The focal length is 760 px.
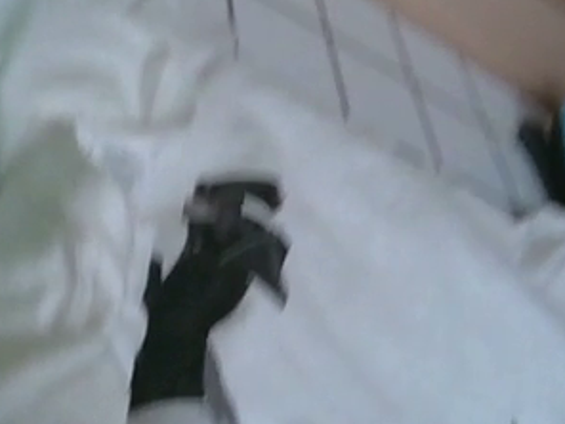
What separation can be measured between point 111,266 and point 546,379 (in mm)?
337

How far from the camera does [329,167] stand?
1.611 ft

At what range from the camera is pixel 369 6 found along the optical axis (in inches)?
27.18

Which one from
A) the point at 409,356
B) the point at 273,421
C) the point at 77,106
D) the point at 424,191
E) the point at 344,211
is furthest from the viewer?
the point at 424,191

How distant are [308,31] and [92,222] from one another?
31.1 centimetres

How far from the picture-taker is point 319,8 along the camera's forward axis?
617 mm

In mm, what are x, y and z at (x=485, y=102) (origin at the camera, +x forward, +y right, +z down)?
(746, 194, -105)

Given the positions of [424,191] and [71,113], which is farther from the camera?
[424,191]

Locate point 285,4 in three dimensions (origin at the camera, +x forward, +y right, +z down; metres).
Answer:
(0.582, 0.001, -0.159)

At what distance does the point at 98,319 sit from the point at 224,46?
0.798ft

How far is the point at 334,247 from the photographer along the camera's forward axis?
0.447 metres

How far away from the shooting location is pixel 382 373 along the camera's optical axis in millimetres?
412

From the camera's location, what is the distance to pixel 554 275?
0.620 metres

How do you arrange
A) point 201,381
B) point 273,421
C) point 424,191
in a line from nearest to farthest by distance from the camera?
point 201,381 < point 273,421 < point 424,191

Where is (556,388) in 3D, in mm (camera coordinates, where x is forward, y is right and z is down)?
(527, 184, 119)

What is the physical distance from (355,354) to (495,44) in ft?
1.578

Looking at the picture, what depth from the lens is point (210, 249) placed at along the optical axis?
0.353 m

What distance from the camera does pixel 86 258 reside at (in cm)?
31.3

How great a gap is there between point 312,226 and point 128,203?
0.425ft

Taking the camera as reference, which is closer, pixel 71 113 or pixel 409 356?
pixel 71 113

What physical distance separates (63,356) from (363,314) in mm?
195

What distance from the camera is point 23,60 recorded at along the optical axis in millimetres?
357

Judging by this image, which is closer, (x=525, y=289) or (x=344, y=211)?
(x=344, y=211)
